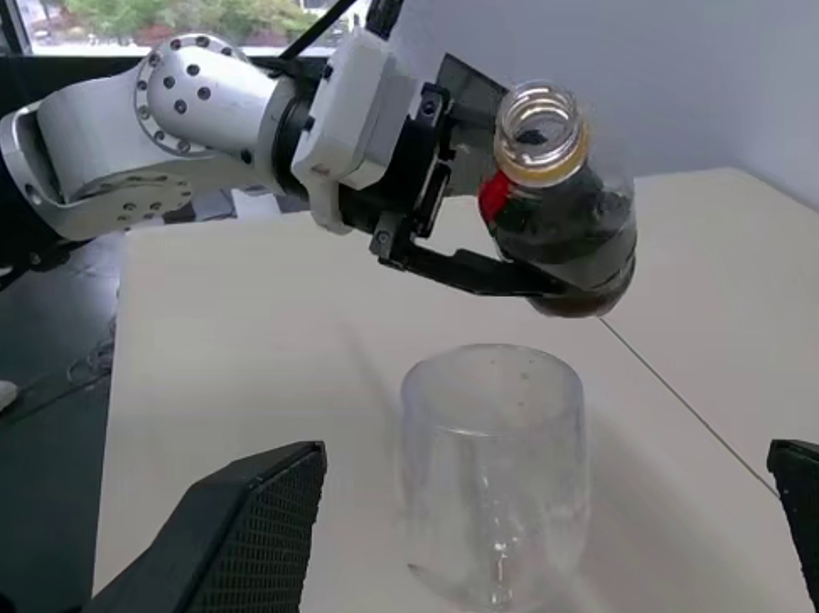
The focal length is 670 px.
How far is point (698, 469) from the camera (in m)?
0.458
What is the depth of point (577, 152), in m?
0.220
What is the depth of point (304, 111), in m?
0.276
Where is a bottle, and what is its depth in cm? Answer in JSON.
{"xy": [558, 204], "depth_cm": 23.4}
